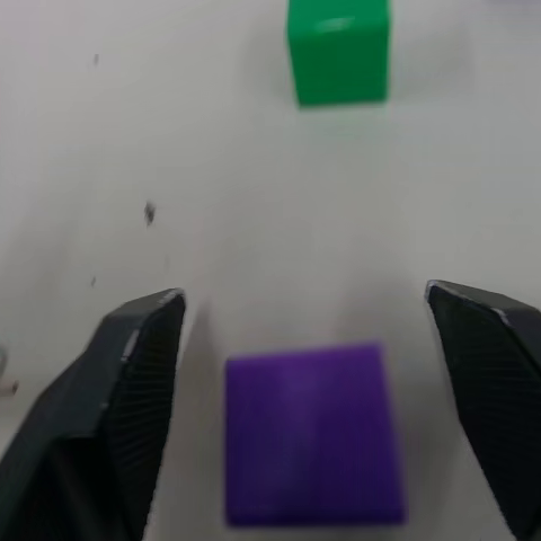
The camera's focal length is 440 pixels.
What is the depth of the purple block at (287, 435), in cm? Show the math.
Physical size ≈ 3.0 cm
Edge pixels: (226, 437), (394, 434)
Size in pixels = √((394 - 226)² + (437 - 434)²) = 168 px
Depth = focal length × physical size / size in pixels = 440 × 3.0 / 168 = 7.9 cm
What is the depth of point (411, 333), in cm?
10.1
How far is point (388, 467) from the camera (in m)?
0.07
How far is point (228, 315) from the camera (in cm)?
11.2
